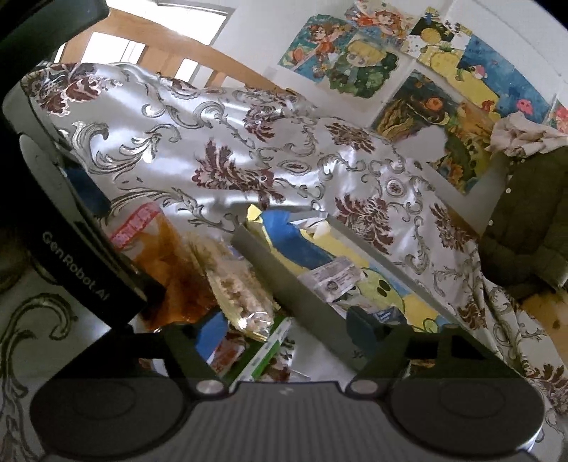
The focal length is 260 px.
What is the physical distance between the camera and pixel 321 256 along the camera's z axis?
0.388 m

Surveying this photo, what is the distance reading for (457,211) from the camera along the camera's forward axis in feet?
3.282

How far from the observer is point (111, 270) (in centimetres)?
7.7

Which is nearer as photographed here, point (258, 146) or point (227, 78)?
point (258, 146)

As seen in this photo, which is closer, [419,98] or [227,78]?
[227,78]

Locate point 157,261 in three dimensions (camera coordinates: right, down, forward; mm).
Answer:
(-91, 10, 169)

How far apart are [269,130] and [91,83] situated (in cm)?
46.4

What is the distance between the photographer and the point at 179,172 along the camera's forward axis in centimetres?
28.5

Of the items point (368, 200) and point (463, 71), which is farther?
point (463, 71)

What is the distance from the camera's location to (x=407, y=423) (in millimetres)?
40

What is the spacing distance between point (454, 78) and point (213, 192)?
1199mm

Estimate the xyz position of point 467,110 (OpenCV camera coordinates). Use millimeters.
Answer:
(796, -603, 847)

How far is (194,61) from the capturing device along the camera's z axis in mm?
508

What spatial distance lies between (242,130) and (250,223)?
35.2cm

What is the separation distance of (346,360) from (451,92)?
121.0 cm

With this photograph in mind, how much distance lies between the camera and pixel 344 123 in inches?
30.20

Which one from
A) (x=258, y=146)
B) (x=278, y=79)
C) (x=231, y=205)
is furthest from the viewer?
(x=278, y=79)

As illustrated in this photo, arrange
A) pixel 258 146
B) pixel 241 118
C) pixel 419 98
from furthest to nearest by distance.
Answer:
pixel 419 98
pixel 258 146
pixel 241 118

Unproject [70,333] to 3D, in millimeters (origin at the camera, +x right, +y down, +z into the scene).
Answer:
(-120, 47, 102)

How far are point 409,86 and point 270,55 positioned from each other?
0.699m

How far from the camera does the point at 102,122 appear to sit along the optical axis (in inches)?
7.86

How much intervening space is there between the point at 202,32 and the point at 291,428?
1.825 m

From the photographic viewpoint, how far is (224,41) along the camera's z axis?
113.3 centimetres
